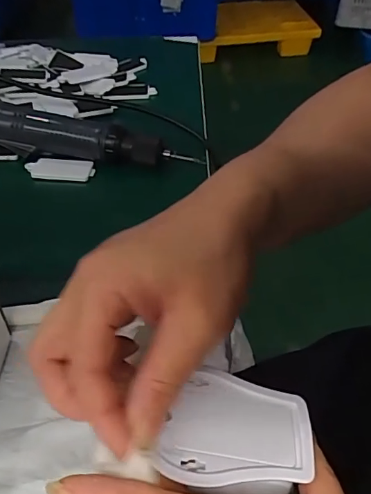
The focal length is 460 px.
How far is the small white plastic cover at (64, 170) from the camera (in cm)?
48.4
